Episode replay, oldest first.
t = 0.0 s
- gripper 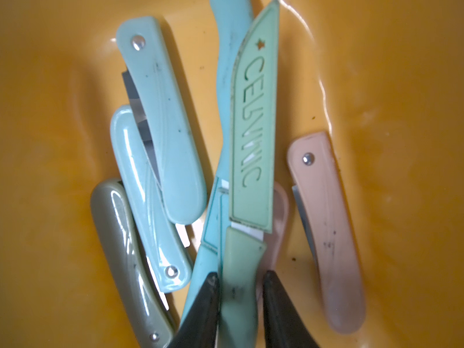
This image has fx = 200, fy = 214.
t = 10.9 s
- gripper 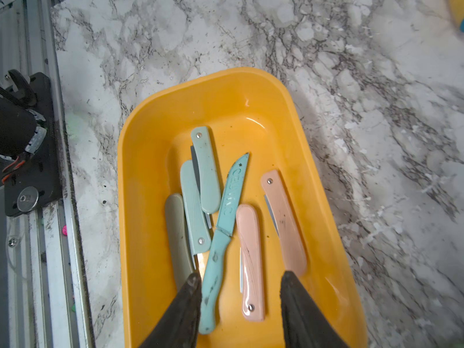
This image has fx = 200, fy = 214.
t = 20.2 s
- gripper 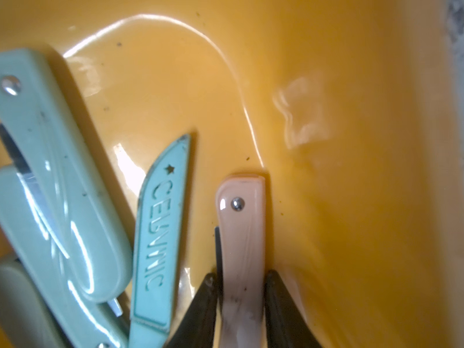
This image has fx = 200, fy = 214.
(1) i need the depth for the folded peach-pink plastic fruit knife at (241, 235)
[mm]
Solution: The range from the camera to the folded peach-pink plastic fruit knife at (241, 235) is 82 mm.
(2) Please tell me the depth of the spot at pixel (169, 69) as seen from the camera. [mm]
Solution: Along the camera's viewing axis, the spot at pixel (169, 69) is 82 mm out.
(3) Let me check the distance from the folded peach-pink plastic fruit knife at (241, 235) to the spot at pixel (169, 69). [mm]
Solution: A straight line from the folded peach-pink plastic fruit knife at (241, 235) to the spot at pixel (169, 69) would be 71 mm long.
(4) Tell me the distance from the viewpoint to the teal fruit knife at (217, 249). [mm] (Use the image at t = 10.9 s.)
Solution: The camera depth at the teal fruit knife at (217, 249) is 198 mm.
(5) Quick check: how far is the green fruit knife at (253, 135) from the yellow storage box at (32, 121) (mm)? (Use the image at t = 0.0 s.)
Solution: The distance from the green fruit knife at (253, 135) to the yellow storage box at (32, 121) is 103 mm.
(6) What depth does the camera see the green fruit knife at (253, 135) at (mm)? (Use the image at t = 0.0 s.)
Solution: The camera depth at the green fruit knife at (253, 135) is 75 mm.
